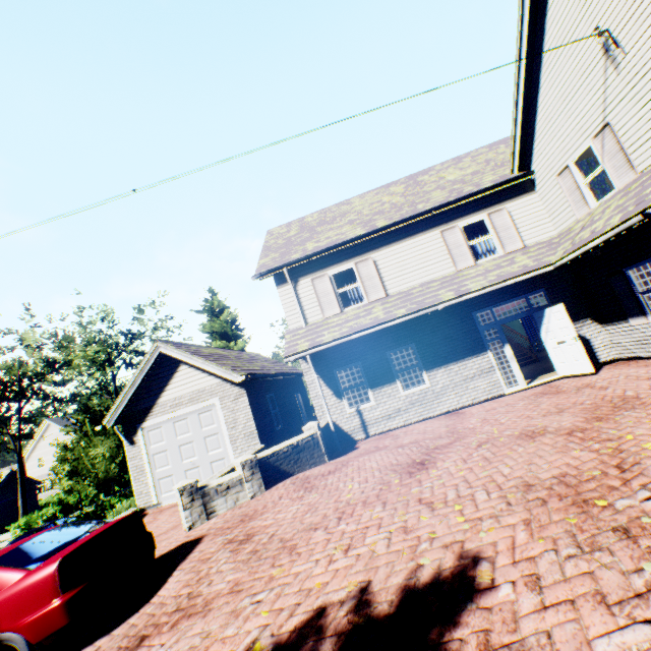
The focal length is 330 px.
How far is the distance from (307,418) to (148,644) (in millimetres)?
16548

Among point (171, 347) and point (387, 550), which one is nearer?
point (387, 550)

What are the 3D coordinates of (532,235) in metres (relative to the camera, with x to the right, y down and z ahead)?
(7.29, -3.17, 11.46)

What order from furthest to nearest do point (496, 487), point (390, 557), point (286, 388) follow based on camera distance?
point (286, 388)
point (496, 487)
point (390, 557)

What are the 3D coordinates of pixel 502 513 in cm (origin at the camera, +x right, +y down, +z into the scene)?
(194, 206, 357)

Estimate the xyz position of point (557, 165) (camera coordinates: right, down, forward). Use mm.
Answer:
(7275, -5014, 10188)

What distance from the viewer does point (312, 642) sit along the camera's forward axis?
267 cm

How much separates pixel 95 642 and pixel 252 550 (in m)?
2.08

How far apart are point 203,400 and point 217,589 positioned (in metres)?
9.02

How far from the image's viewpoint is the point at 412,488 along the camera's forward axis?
5.01 m

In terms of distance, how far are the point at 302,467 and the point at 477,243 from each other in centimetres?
984

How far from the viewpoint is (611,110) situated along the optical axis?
312 inches

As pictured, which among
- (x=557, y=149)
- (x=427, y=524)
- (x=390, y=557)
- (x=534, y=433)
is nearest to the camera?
(x=390, y=557)

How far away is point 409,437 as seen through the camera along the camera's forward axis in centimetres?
917

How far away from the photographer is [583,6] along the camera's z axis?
7.73 m

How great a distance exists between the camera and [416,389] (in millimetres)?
11297

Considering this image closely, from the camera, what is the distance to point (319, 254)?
12.1 metres

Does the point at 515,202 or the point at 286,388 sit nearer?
the point at 515,202

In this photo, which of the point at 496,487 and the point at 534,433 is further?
the point at 534,433

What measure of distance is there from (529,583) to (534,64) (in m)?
13.0

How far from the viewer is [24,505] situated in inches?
1067

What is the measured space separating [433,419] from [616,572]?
28.7 ft

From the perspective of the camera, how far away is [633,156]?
25.6ft
